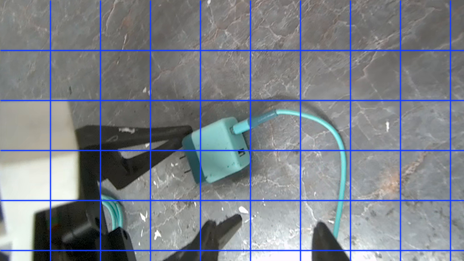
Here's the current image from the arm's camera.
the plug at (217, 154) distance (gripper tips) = 94 millimetres
